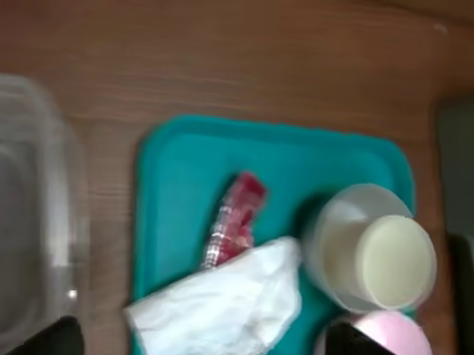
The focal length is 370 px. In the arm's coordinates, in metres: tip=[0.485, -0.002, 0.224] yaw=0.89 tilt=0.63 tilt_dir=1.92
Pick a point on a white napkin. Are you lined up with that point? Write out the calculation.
White napkin: at (209, 323)
Spot straight below the gripper: (109, 263)
Error right in the image ≈ 0.083 m
Error up in the image ≈ -0.052 m
Image right, in the arm's axes = (cos(yaw), sin(yaw)) = (cos(0.89), sin(0.89)) = (0.629, 0.777)
Image up, in the arm's axes = (-sin(yaw), cos(yaw)) = (-0.777, 0.629)
Move = error right × image right + error up × image up = 0.083 × (0.629, 0.777) + (-0.052) × (-0.777, 0.629) = (0.093, 0.032) m
New position = tip + move = (0.485, -0.002) + (0.093, 0.032) = (0.578, 0.030) m
Length of the move = √(0.093² + 0.032²) = 0.098 m
Lined up (within 0.02 m)? 0.098 ≥ 0.02, so no
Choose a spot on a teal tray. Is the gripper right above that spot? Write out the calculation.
Teal tray: at (307, 162)
Spot straight below the gripper: (109, 263)
Error right in the image ≈ 0.194 m
Error up in the image ≈ 0.098 m
Image right, in the arm's axes = (cos(yaw), sin(yaw)) = (cos(0.89), sin(0.89)) = (0.629, 0.777)
Image up, in the arm's axes = (-sin(yaw), cos(yaw)) = (-0.777, 0.629)
Move = error right × image right + error up × image up = 0.194 × (0.629, 0.777) + 0.098 × (-0.777, 0.629) = (0.046, 0.212) m
New position = tip + move = (0.485, -0.002) + (0.046, 0.212) = (0.531, 0.210) m
Length of the move = √(0.046² + 0.212²) = 0.217 m
Lined up (within 0.02 m)? 0.217 ≥ 0.02, so no
